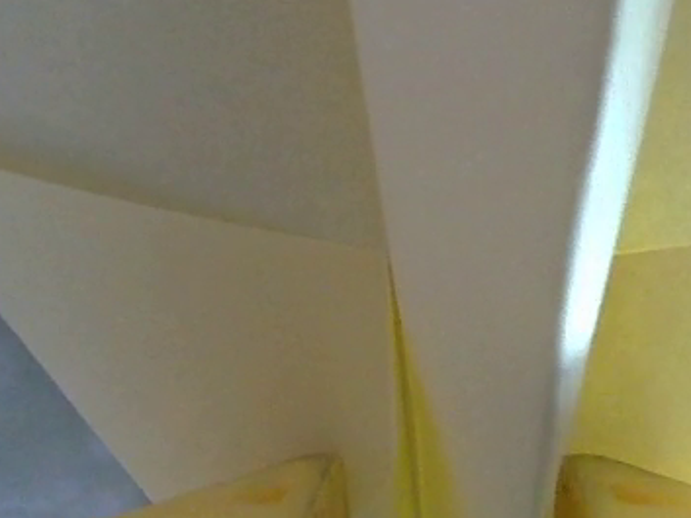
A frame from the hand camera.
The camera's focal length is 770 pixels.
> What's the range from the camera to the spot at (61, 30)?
7.8 cm.
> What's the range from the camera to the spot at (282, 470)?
8.7 cm.
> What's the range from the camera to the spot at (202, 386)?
8.8 cm.
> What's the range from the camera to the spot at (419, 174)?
8.2 cm.
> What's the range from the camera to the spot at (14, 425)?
9.6 cm.
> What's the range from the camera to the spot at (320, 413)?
8.6 cm.
